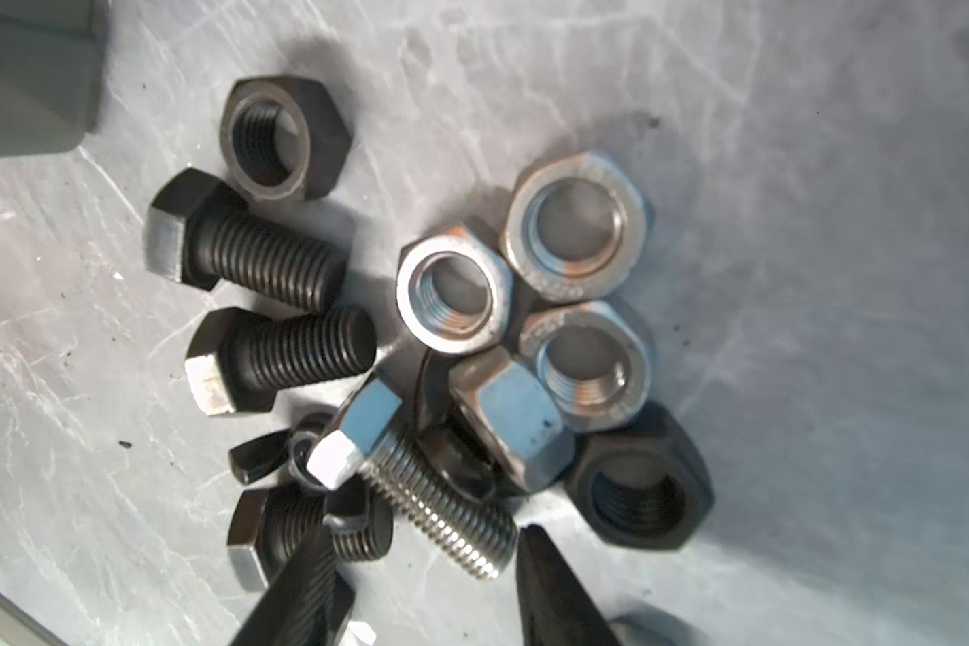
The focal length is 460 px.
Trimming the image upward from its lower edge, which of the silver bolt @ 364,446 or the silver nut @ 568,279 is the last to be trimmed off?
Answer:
The silver nut.
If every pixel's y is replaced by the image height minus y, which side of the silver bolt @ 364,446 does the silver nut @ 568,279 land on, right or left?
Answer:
Right.
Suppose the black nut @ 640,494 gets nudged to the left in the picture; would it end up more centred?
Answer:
Yes.
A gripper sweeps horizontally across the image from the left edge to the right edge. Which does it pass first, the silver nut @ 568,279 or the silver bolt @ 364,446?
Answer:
The silver bolt.
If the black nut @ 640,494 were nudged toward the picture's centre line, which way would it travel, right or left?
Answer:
Left.
